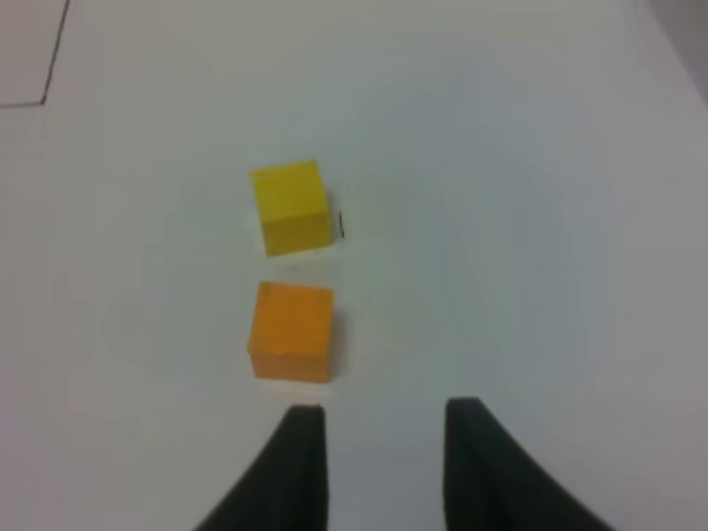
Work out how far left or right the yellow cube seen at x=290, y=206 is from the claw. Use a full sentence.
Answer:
The lateral move that lines the hand up with the yellow cube seen at x=290, y=206 is 3.2 centimeters to the left.
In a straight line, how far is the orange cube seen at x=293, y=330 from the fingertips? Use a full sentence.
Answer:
From the fingertips, the distance to the orange cube seen at x=293, y=330 comes to 23.3 centimeters.
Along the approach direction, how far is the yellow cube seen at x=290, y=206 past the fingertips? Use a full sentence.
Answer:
Along the gripper's pointing direction, the yellow cube seen at x=290, y=206 lies ahead of the fingertips by 27.7 centimeters.
